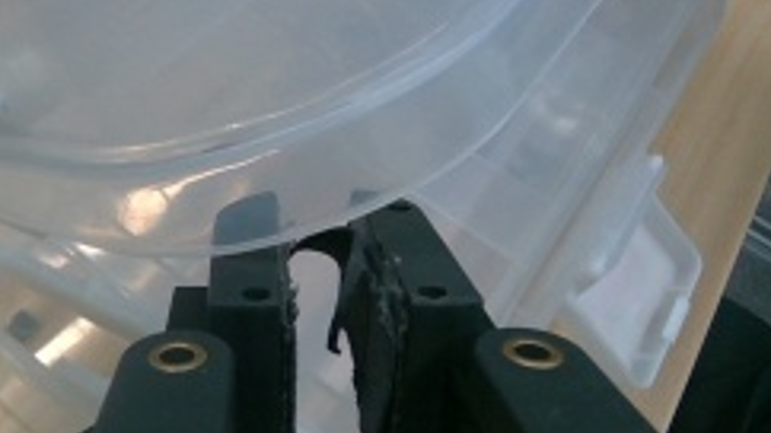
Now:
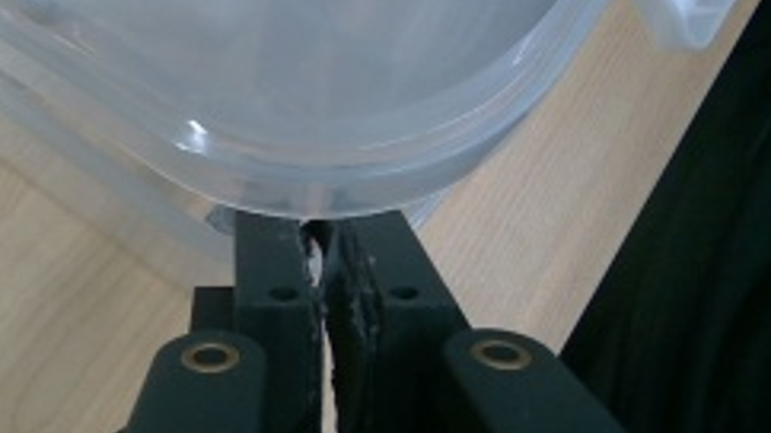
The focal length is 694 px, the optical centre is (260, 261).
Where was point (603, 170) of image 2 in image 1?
out of view
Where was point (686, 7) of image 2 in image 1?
[628, 354]
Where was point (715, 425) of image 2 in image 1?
out of view
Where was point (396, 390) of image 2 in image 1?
on the gripper
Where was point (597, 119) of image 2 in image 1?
out of view
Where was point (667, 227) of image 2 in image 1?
out of view
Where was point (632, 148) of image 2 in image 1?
out of view
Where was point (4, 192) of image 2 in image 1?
out of view
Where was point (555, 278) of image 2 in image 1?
out of view
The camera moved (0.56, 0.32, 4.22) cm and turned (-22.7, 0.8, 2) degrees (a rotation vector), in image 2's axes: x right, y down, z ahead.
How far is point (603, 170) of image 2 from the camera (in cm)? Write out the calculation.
Match in image 1: out of view, so can't triangulate
Depth by eye ≈ 24.7 cm
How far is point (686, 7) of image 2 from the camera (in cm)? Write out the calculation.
Match in image 1: (628, 354)
Lens distortion: small
With the camera's turn undone = (628, 354) rotated by (22.7, -0.8, -2) degrees = (625, 61)
Shift in x = 625 - 686 = -61 px
Pixels from centre = 625 - 260 = 365 px
Depth = (focal length · move right - pixels from centre · move ahead) / shift = (694 · 0.56 - 365 · 4.22) / (-61) = (388.64 - 1540.3) / (-61) = -1151.66 / (-61) = 18.9 cm
